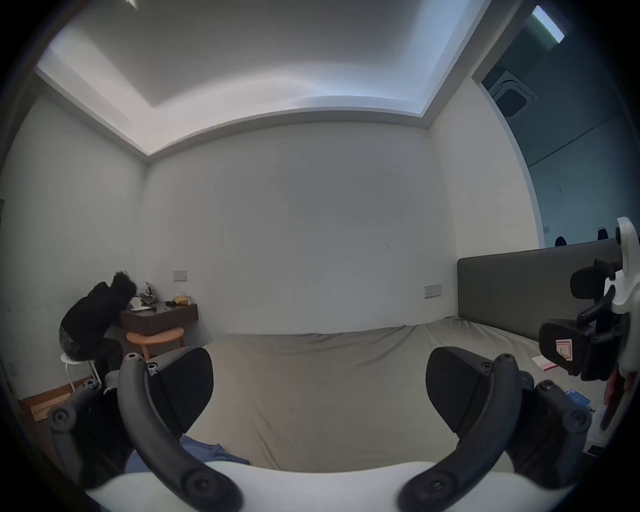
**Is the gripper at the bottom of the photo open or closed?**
Open

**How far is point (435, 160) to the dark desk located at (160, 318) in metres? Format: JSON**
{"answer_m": 2.7}

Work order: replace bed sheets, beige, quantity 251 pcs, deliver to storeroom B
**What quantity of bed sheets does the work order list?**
251 pcs

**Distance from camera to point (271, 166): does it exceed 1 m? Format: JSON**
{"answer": true}

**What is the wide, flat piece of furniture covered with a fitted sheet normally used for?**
Sleeping or lying down

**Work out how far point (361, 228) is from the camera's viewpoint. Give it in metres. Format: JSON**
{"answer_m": 1.4}

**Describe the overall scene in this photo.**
A wide fisheye view shows a plain room with pale walls and a recessed, lit ceiling. A large bed fills the middle, while a person in dark clothing sits bent over in the left corner beside a small piece of furniture. Black gripper fingers stick up at the bottom of the frame.

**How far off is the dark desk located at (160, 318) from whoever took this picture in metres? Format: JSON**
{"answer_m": 1.0}

